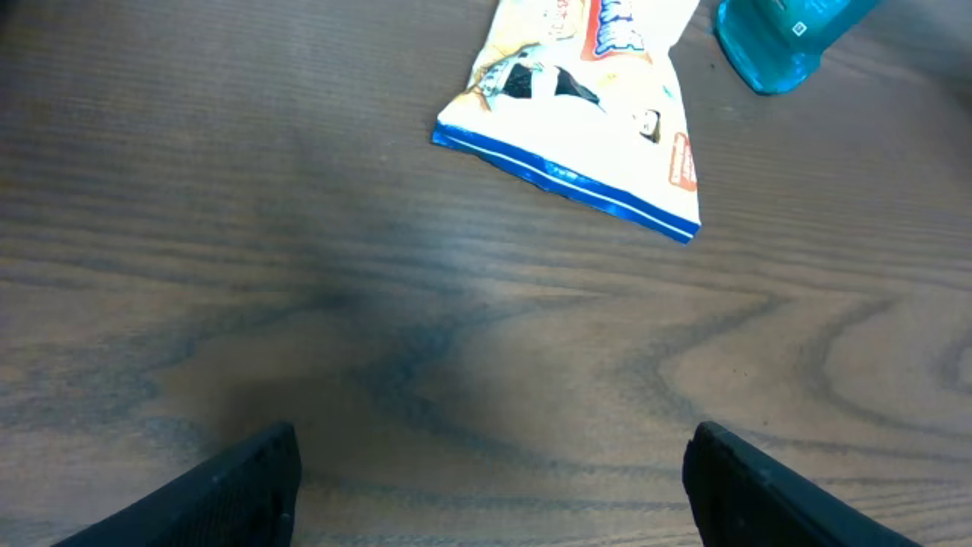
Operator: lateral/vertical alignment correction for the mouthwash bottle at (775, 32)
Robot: Right by 17.7 centimeters; up by 7.3 centimeters.
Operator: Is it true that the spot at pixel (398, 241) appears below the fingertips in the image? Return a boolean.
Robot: False.
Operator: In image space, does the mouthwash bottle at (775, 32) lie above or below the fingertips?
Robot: Above.
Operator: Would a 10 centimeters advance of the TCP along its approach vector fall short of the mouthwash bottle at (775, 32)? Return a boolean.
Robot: True
